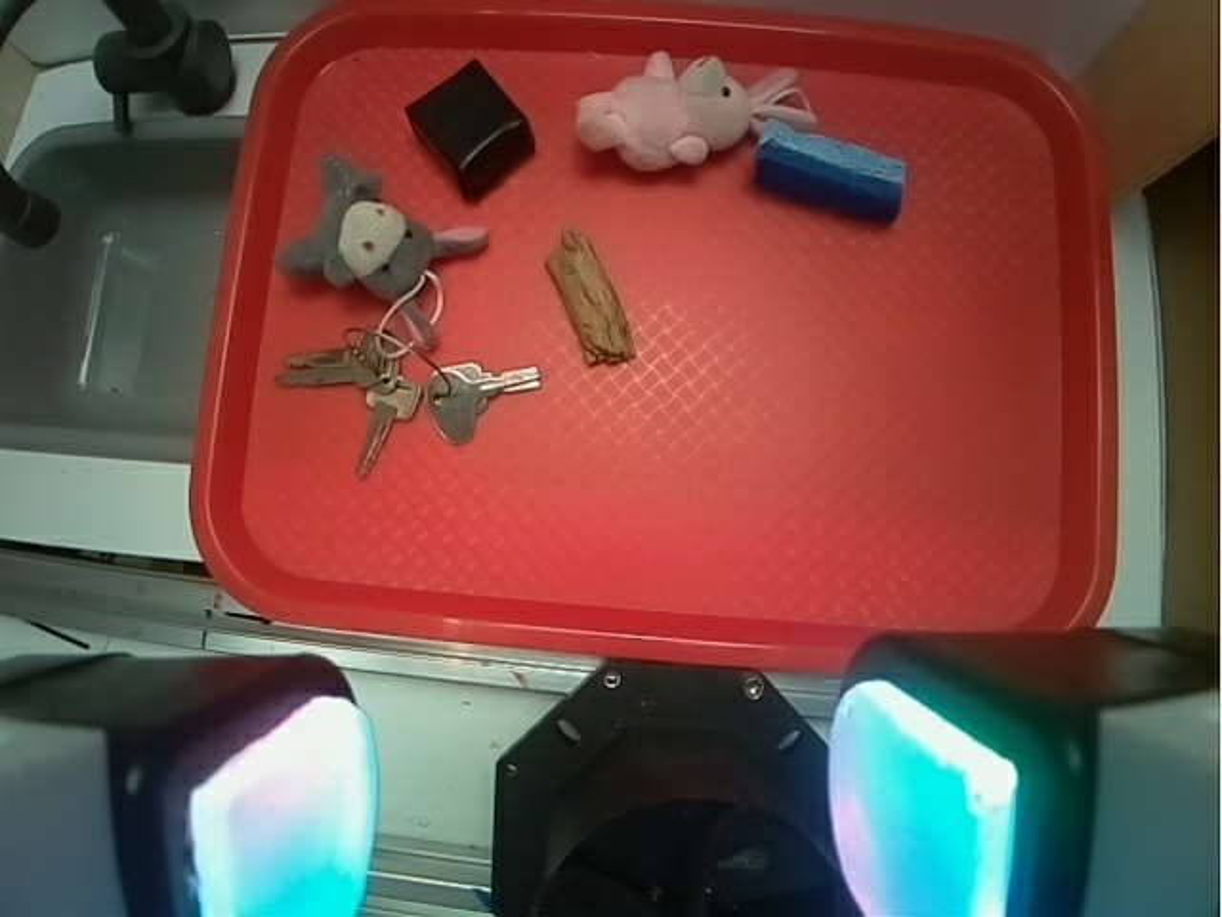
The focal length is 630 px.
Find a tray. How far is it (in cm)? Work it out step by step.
Location: (854, 438)
Endpoints: (218, 296), (1115, 369)
Apparent size = √((1115 - 218)² + (369 - 296)²) = 900 px
Physical size ≈ 42.9 cm
Distance = focal length · physical size / apparent size = 630 · 42.9 / 900 = 30.0 cm
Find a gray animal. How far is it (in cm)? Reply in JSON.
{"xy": [363, 239], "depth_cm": 26.6}
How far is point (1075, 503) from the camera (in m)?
0.28
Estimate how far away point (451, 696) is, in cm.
28.7
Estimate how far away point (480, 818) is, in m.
0.28
